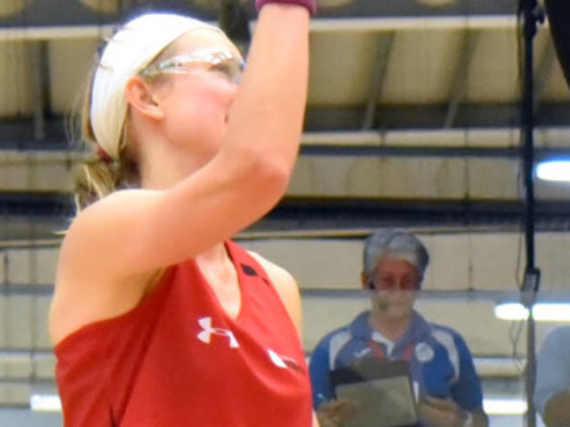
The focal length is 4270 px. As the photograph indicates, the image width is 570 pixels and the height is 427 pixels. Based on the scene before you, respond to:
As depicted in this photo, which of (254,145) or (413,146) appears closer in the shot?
(254,145)

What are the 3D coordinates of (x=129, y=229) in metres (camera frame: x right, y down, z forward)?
(-0.17, 0.02, 4.73)

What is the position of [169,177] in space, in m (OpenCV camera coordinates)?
(-0.14, -0.04, 5.10)

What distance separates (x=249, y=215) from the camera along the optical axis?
15.1ft

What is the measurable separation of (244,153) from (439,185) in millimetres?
29627

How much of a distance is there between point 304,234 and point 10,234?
2.69 metres

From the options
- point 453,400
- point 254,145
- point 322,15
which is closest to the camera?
point 254,145

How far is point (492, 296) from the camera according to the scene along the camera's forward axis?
10585 millimetres

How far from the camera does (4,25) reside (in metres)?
29.1

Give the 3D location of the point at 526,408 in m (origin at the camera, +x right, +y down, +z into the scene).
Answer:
(0.60, 0.48, 10.60)

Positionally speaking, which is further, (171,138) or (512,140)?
(512,140)

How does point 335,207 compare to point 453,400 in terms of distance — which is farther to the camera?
point 335,207

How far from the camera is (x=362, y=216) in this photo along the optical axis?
97.0 feet

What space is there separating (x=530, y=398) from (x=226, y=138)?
6044 mm

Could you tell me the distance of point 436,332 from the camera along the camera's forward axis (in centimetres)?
1071

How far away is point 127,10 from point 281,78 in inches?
946

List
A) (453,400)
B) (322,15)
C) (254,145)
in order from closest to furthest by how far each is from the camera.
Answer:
(254,145)
(453,400)
(322,15)

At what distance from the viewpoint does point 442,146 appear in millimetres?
32912

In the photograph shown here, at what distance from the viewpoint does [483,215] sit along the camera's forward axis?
96.8 ft

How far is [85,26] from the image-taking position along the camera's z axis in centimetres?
2869

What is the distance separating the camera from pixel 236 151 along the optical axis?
4574mm

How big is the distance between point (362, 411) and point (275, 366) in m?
5.87

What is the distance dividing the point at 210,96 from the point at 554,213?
24.5m
